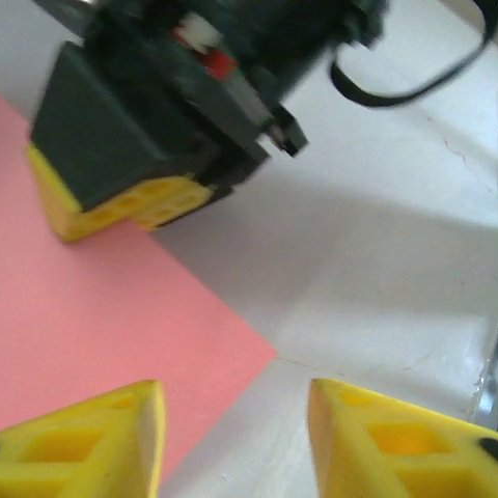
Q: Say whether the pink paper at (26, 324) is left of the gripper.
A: Yes.
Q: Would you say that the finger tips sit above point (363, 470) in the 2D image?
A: Yes.
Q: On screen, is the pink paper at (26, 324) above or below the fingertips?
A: Above.
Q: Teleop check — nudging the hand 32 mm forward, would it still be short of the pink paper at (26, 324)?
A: Yes.
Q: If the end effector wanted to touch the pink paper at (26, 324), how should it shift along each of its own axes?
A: 85 mm to the left, 28 mm down and 66 mm forward.
